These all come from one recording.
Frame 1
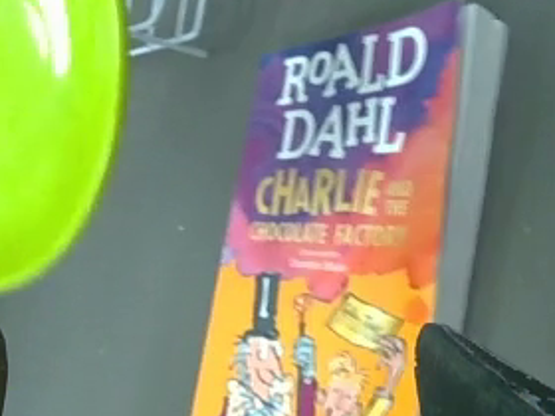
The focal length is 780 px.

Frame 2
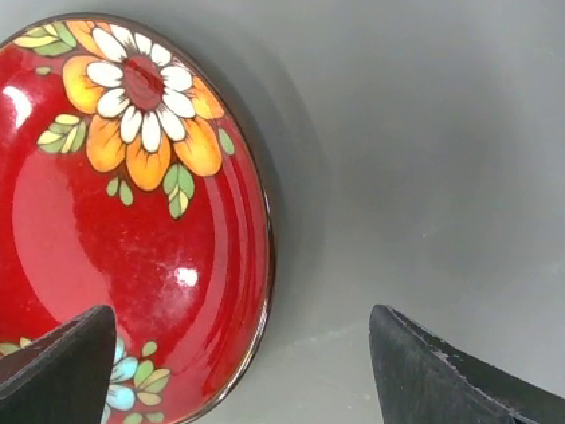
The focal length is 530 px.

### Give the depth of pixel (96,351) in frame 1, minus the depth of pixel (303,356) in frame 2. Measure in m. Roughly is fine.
0.27 metres

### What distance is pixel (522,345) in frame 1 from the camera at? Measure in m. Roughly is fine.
0.28 metres

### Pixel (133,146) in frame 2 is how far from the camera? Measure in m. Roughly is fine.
0.19 metres

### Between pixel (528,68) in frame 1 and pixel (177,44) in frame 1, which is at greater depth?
pixel (177,44) in frame 1

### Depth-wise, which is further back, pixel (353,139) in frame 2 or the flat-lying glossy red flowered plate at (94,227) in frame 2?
the flat-lying glossy red flowered plate at (94,227) in frame 2

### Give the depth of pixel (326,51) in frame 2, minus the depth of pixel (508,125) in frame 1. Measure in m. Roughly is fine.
-0.13 metres

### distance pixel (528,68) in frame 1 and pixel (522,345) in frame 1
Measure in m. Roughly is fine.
0.11 metres

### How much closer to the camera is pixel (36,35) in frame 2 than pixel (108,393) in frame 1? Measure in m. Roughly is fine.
0.25 metres

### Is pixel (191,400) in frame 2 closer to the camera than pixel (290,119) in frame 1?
yes

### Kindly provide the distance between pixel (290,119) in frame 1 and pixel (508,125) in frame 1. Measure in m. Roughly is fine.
0.10 metres

